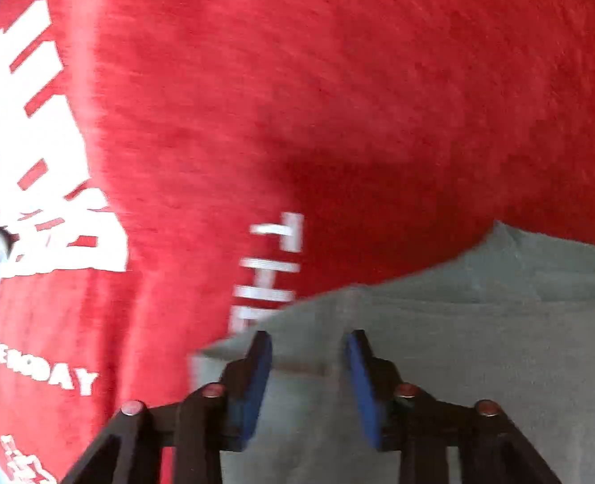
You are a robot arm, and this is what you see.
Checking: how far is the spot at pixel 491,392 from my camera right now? I'd estimate 0.110 meters.
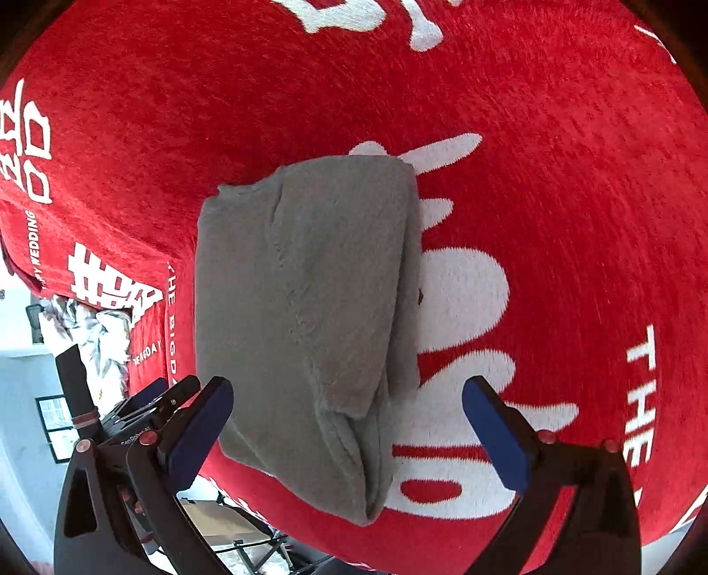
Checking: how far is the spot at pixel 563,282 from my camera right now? I'd estimate 0.131 meters.
